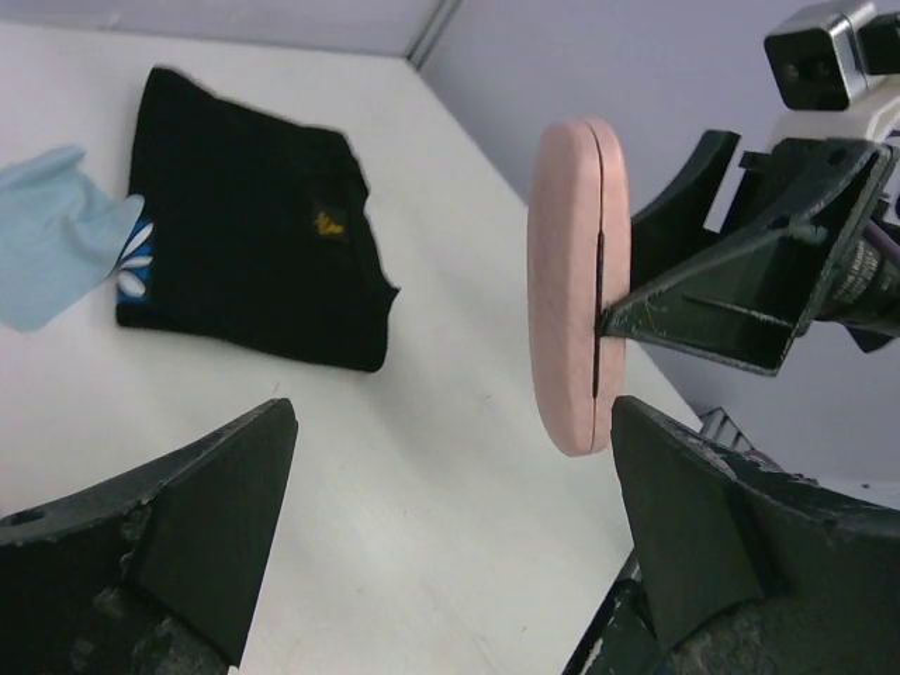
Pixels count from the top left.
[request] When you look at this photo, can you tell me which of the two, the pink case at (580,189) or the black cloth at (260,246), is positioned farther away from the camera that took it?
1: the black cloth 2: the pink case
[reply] 1
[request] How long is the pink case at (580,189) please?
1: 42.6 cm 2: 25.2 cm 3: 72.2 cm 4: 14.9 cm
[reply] 4
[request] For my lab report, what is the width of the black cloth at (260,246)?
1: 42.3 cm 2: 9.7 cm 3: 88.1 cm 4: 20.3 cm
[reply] 4
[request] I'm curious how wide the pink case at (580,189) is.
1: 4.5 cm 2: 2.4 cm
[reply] 1
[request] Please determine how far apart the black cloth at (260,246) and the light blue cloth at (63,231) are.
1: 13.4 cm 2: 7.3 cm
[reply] 1
